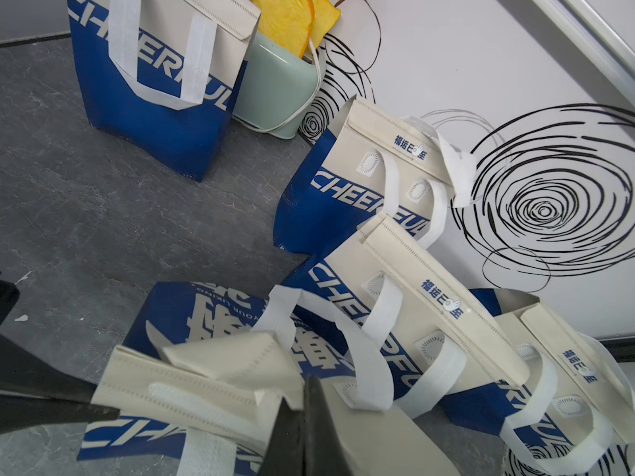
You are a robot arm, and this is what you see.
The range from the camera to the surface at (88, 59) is 32 centimetres.
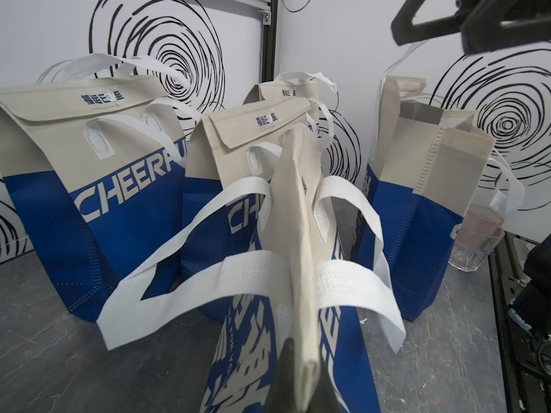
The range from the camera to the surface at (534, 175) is 52 centimetres.
